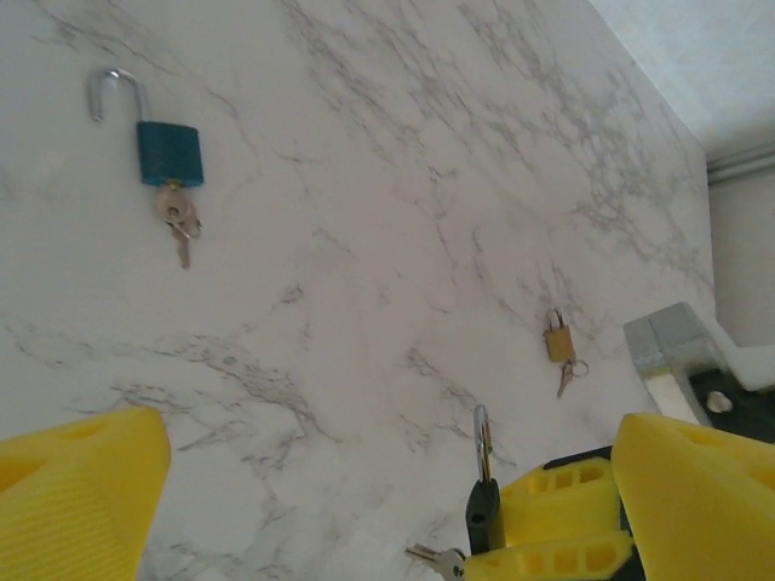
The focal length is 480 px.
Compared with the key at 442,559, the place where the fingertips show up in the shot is higher.
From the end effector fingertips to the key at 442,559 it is 145 millimeters.
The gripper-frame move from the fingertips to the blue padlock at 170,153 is 93 millimeters left, 25 millimeters up and 128 millimeters forward.
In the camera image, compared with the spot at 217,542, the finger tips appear higher.
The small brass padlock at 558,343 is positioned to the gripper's right.
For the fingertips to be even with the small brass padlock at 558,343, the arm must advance 235 millimeters.
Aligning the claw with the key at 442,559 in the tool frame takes 23 millimeters right and 133 millimeters down.
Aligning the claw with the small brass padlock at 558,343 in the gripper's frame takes 130 millimeters right and 147 millimeters down.
